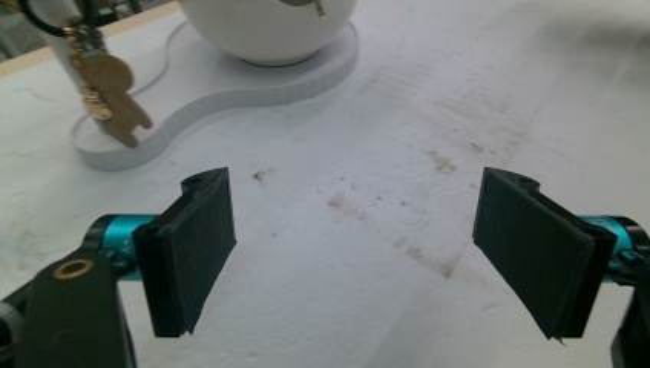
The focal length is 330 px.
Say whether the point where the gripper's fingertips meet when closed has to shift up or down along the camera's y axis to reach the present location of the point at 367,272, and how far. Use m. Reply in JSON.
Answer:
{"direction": "down", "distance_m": 0.036}

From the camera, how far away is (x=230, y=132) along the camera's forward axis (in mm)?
233

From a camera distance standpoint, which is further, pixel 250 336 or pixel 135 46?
pixel 135 46

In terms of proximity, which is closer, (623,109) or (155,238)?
(155,238)

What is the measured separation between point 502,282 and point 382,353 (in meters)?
0.07

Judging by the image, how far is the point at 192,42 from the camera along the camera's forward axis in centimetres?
29.2

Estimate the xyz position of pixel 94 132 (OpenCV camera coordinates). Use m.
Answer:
(-0.148, -0.033, 0.211)

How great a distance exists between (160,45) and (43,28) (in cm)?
14.9

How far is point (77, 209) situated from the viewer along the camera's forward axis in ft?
0.62

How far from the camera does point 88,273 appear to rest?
62 mm

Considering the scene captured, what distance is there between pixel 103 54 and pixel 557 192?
0.862 ft

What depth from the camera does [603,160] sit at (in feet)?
0.72

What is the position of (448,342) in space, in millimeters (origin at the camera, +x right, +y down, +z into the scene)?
(53, 69, 144)

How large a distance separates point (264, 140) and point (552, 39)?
31.7 centimetres

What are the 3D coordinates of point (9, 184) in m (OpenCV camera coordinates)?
(-0.191, 0.000, 0.200)

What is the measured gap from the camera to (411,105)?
10.08 inches

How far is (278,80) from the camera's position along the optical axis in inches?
9.88

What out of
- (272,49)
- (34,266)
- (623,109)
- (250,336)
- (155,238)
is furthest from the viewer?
(623,109)

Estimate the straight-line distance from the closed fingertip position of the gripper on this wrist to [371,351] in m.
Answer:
0.07

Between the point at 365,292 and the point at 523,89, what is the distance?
22.5cm

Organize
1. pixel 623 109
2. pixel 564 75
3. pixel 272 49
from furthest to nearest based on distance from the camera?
pixel 564 75, pixel 623 109, pixel 272 49

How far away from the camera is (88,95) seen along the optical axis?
17.8 centimetres

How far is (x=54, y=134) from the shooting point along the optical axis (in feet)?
0.76

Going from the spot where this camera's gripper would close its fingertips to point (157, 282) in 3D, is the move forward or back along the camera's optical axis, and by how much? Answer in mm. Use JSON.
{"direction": "back", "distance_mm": 43}

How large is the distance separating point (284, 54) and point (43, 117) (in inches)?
7.21

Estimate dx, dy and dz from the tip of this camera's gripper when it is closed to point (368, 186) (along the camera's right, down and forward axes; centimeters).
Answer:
(1.7, -0.6, 8.8)
